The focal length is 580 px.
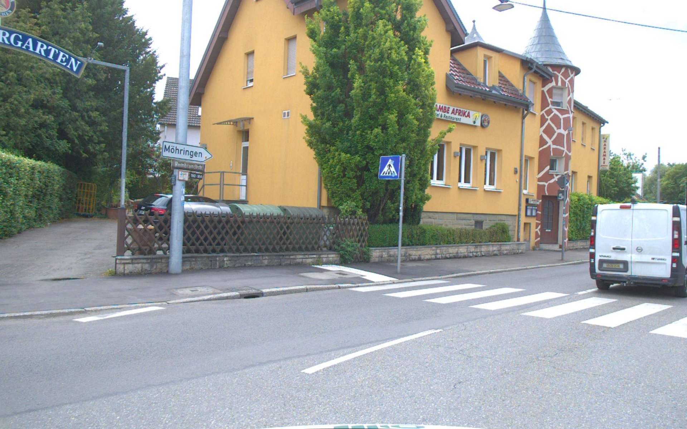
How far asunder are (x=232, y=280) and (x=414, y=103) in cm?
732

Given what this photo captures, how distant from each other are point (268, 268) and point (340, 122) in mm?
5023

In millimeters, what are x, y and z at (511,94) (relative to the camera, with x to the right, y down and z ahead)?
(6602, -4529, 23529)

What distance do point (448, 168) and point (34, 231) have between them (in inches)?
580

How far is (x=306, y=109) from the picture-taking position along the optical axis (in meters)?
19.3

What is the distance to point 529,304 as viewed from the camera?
35.8ft

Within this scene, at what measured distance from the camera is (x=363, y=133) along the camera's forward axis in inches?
639

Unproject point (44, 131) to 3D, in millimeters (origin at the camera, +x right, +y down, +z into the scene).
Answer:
(-11627, -2899, 22045)

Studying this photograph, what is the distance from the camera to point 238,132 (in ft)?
75.1

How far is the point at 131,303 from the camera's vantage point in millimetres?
9417

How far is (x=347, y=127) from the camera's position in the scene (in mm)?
16509

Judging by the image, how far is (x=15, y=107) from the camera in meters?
21.3

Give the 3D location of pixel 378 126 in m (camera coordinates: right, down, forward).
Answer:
(0.83, -2.29, 16.29)

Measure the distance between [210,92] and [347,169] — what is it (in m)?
10.8

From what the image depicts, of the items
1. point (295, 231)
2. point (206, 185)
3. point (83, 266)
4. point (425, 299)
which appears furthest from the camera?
point (206, 185)

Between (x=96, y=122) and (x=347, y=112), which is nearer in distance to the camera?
(x=347, y=112)

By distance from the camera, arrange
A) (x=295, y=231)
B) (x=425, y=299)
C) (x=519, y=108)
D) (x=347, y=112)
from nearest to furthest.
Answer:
(x=425, y=299) < (x=295, y=231) < (x=347, y=112) < (x=519, y=108)

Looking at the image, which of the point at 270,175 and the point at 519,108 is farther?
the point at 519,108

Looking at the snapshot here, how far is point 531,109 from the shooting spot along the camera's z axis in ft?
79.2

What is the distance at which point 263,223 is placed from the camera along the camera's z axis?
1399 centimetres

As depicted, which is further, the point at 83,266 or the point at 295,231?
the point at 295,231

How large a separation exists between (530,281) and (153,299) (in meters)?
9.40

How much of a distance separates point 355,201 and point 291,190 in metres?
3.59
